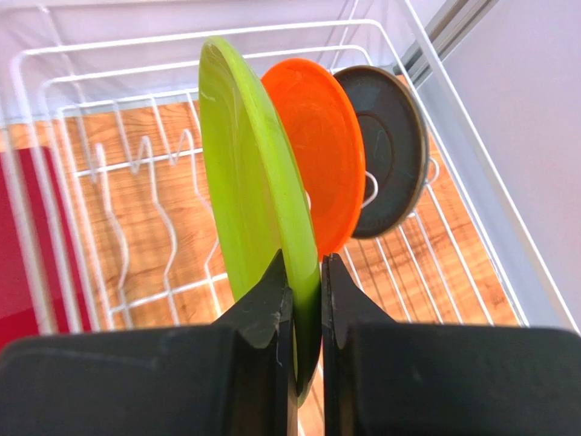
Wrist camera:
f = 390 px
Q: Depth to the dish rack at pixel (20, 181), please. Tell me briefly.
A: Close to 29.8 centimetres.
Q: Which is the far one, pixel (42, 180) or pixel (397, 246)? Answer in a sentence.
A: It's pixel (397, 246).
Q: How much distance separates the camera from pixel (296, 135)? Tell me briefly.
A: About 28.8 centimetres.
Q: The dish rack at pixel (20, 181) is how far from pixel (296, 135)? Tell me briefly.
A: About 20.8 centimetres, straight-line.
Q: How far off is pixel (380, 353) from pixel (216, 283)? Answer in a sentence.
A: I get 30.2 centimetres.
